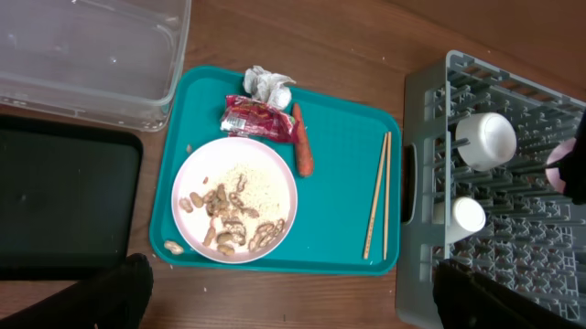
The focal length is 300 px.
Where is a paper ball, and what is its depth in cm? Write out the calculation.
Position in the image: (266, 86)
Endpoints: (244, 78), (291, 95)
Span in the image = √((291 − 244)² + (95 − 78)²) = 50 px
Real span ≈ 8.0 cm
Distance from the camera = focal length × real span ÷ span in the image = 300 × 8.0 ÷ 50 = 48.0 cm
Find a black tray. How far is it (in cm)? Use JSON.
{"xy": [63, 201], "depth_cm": 38.3}
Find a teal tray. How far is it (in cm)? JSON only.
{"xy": [339, 238], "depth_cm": 51.1}
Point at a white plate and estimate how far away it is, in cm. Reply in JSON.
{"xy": [206, 164], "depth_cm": 44.4}
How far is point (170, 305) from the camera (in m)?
0.41
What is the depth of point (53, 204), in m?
0.38
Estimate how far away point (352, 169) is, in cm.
54.4
